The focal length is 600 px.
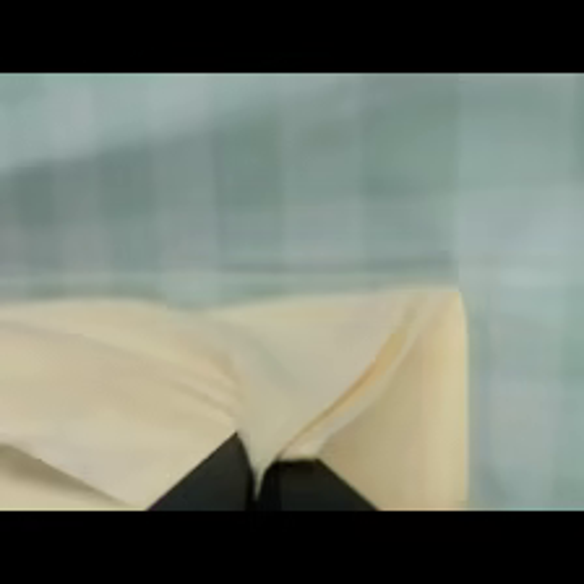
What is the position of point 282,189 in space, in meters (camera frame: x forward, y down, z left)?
(0.274, -0.062, -0.013)

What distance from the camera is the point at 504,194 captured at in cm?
22.4

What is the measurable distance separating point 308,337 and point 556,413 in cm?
10.8

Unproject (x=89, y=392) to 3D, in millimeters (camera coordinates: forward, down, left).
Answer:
(350, 40, 96)

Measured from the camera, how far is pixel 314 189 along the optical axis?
26.6 cm

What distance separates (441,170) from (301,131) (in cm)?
6.5

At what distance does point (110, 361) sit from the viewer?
1.126 ft

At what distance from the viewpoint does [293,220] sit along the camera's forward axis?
27.5 cm

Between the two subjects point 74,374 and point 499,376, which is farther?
point 74,374

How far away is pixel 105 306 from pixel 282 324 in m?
0.122

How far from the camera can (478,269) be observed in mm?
235

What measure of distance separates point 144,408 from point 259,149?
15.3 centimetres

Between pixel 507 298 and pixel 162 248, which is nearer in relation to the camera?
pixel 507 298

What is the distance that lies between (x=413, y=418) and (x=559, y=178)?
11.2cm

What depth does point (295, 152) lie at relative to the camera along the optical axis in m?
0.267

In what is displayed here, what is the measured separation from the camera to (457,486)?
0.261 metres

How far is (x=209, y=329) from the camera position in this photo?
0.313 metres

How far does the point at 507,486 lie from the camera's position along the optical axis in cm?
25.0

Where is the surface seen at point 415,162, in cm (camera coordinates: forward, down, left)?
(23.9, -6.5, -6.5)

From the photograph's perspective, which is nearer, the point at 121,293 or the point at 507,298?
the point at 507,298

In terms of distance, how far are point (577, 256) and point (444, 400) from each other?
78 mm
